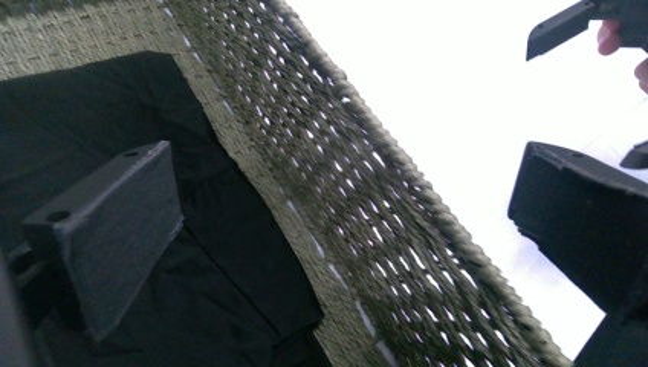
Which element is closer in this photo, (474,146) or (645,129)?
(474,146)

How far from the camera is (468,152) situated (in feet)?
1.010

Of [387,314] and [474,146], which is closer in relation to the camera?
[387,314]

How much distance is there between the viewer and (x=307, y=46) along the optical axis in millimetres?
148

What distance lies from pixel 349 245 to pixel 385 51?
230 mm

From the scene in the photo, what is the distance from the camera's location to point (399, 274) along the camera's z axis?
6.26 inches

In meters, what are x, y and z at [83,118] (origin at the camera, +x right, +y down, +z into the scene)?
(-0.152, -0.041, 0.207)

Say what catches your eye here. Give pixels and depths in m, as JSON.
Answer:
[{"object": "black cloth", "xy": [115, 121], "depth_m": 0.211}]

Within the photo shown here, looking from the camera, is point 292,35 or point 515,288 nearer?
point 292,35

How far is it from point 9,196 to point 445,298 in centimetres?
22.2

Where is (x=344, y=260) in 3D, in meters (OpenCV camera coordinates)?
(0.013, 0.049, 0.211)

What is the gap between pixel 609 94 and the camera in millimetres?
424

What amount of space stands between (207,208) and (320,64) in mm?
106

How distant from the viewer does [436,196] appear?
4.99 inches

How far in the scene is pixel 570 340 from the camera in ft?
0.821

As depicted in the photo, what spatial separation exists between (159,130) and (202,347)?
132 mm

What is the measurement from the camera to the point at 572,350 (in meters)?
0.247

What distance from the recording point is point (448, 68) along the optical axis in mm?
356
